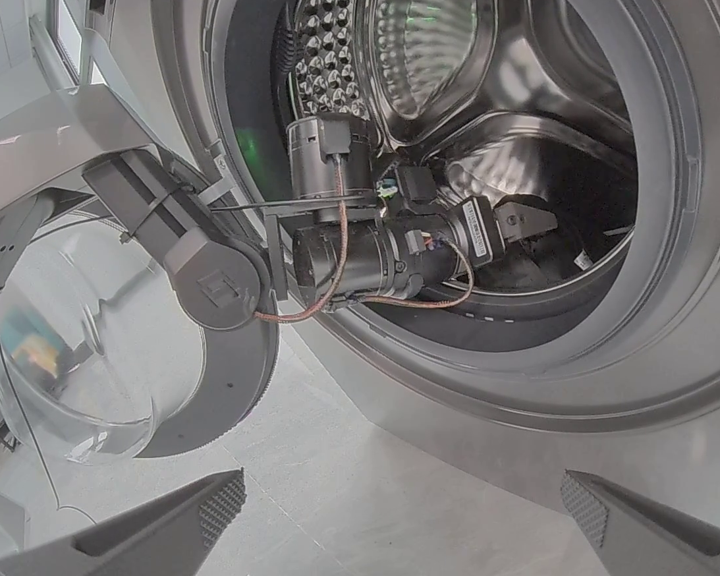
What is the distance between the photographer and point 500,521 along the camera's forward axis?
1.295 feet

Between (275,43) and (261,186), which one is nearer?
(275,43)

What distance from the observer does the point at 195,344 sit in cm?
36.9

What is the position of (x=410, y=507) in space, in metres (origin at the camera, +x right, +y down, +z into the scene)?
(0.075, 0.349, 0.477)

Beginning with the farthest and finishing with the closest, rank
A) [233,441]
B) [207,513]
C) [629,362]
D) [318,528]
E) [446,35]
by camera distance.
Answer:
[233,441] > [318,528] > [446,35] > [629,362] > [207,513]

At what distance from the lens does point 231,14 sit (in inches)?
6.65

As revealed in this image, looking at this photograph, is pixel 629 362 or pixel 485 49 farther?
pixel 485 49

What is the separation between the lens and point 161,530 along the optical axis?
0.196 feet

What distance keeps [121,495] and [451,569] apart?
928 mm

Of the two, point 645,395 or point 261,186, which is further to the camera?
point 261,186

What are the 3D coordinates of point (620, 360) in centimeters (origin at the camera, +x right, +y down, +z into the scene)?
(14.7, 4.0, 15.9)

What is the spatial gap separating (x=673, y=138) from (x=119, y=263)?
411mm

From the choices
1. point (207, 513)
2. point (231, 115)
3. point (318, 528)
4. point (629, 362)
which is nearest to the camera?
point (207, 513)

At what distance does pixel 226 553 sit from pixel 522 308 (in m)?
0.702

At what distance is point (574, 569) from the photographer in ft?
0.965

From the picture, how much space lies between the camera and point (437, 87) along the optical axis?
417mm

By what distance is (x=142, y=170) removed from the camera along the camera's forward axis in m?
0.182

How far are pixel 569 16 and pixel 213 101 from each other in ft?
1.151

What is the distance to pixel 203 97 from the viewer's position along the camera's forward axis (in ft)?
0.870

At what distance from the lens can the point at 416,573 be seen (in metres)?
0.388

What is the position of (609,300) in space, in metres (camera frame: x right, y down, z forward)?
(0.120, 0.005, 0.140)

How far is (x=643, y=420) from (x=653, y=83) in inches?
7.85

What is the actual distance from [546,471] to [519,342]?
0.602 feet
